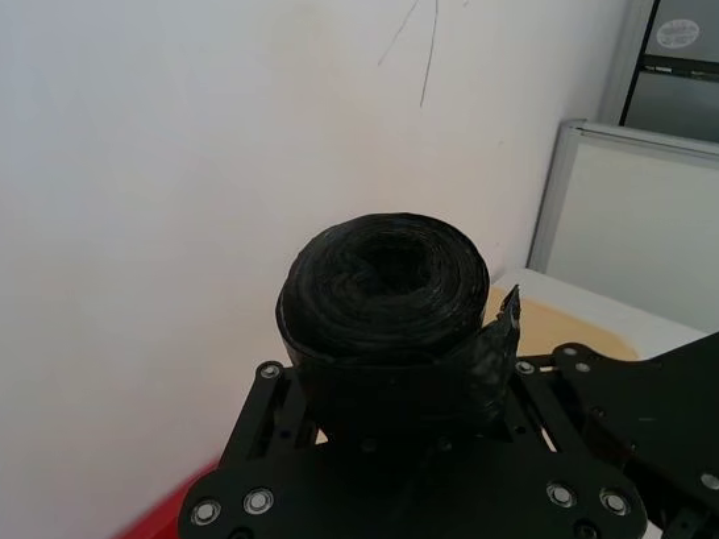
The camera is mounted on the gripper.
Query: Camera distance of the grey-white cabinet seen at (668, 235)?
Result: About 789 mm
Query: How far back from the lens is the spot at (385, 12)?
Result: About 374 mm
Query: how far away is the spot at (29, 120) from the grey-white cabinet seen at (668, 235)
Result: About 841 mm
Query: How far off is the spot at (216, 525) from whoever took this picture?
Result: About 108 mm
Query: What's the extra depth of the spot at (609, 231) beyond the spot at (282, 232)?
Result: About 441 mm
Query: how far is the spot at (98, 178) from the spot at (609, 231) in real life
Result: About 786 mm
